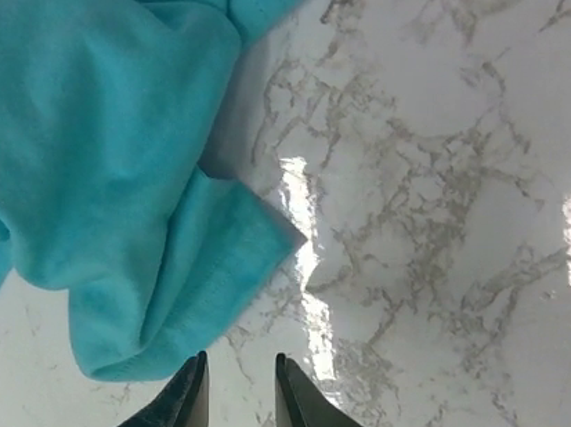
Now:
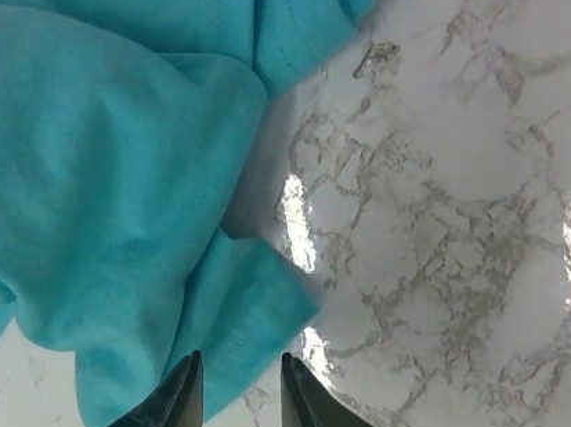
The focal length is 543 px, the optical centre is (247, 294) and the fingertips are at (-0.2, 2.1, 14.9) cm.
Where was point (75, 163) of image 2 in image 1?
[61, 104]
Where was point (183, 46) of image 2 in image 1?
out of view
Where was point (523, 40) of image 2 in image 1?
out of view
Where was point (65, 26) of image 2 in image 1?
out of view
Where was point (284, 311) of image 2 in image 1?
[262, 249]
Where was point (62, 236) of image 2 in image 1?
[51, 173]
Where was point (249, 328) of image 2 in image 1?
[230, 268]
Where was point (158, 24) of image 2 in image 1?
out of view
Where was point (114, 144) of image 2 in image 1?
[97, 86]
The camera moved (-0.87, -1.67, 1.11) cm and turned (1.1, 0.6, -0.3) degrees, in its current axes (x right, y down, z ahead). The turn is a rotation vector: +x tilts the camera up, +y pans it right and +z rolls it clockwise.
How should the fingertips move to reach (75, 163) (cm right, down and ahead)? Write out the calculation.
Match in image 1: (61, 104)
Lens distortion: small
Corrected for the turn = (61, 104) rotated by (-1.1, -0.6, 0.3) degrees = (57, 114)
Shift in y = 114 - 163 = -49 px
Pixels from centre = 114 - 294 = -180 px
Depth = (focal length × move down - pixels from centre × move ahead) / shift = (543 × (-1.67) - (-180) × 1.11) / (-49) = (-906.81 - (-199.8)) / (-49) = -707.01 / (-49) = 14.4 cm
Right of the camera = (x - centre x) × depth / focal length = (75 - 247) × 14.4 / 543 = -4.6 cm
Down from the camera = (y - centre y) × depth / focal length = (163 - 294) × 14.4 / 543 = -3.5 cm
From the fingertips = (right, down, depth) - fingertips = (-4.6, -3.5, 14.4) - (-0.2, 2.1, 14.9) = (-4.4, -5.6, -0.5) cm
Is that point where the fingertips would close? no
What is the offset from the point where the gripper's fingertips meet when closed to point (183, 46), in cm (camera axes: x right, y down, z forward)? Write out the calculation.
Match in image 1: out of view, so can't triangulate
Estimated depth ≈ 15.4 cm
Right of the camera = (x - centre x) × depth / focal length = (183 - 247) × 15.4 / 543 = -1.8 cm
Down from the camera = (y - centre y) × depth / focal length = (46 - 294) × 15.4 / 543 = -7.0 cm
From the fingertips = (right, down, depth) - fingertips = (-1.8, -7.0, 15.4) - (-0.2, 2.1, 14.9) = (-1.6, -9.1, 0.5) cm
Is that point where the fingertips would close? no
